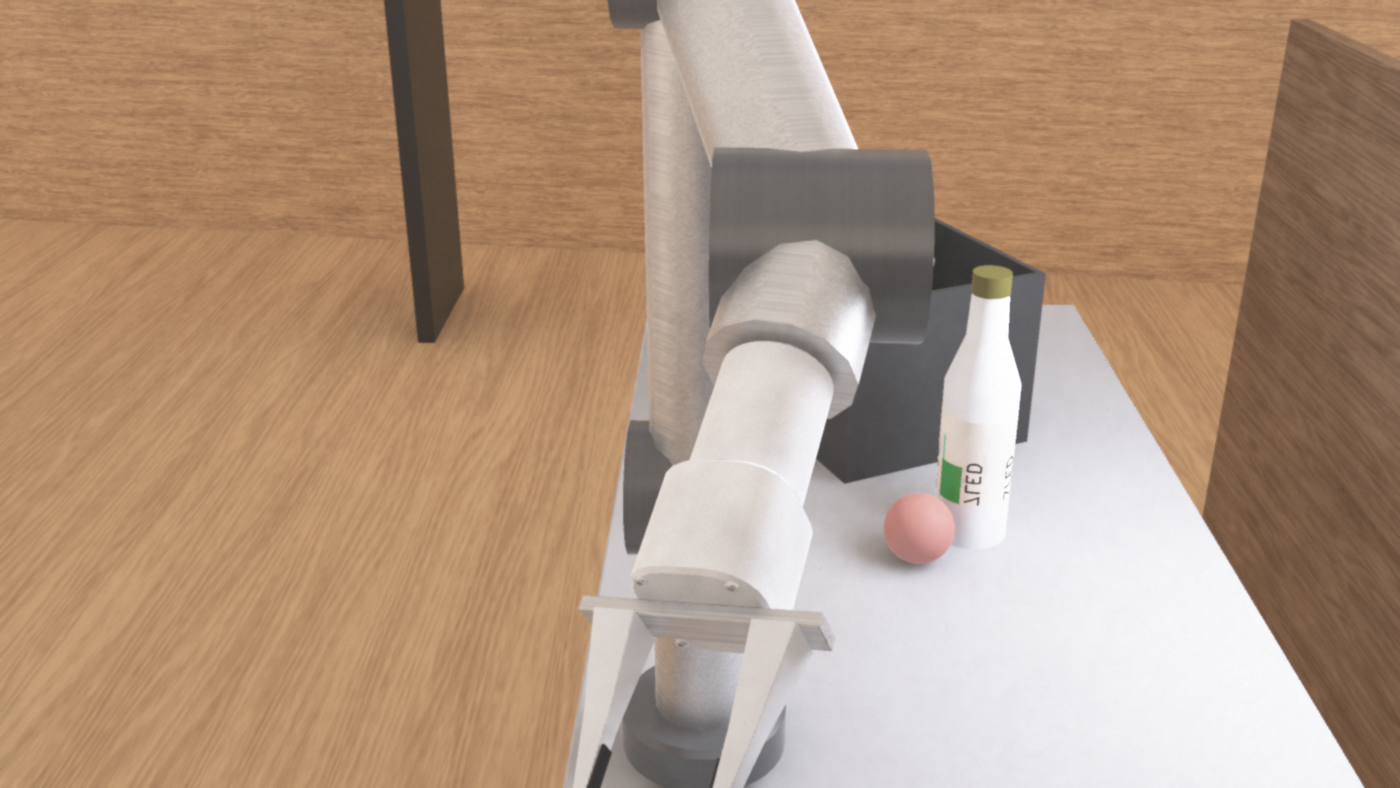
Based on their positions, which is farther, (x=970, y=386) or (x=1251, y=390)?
(x=1251, y=390)

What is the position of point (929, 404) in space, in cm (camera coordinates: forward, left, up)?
(122.0, -20.7, -0.9)

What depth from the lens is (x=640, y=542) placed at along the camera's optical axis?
2.588 feet

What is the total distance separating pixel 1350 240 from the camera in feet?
4.347

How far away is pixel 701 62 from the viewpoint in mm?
606

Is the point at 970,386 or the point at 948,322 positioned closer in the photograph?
the point at 970,386

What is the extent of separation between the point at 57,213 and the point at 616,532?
13.648ft

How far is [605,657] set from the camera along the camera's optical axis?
1.517 feet

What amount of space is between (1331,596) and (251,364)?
285.1 centimetres

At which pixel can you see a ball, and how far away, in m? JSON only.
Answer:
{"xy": [918, 528], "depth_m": 1.061}

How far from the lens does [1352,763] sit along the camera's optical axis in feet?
4.295

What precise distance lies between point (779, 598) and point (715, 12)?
284mm

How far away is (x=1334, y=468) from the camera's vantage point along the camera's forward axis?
1.355 meters

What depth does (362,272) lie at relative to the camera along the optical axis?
4.178 meters

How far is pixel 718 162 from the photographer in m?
0.548

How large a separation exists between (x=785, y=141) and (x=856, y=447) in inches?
26.21

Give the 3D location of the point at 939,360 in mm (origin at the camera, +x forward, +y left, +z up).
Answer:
(1205, -213, 30)
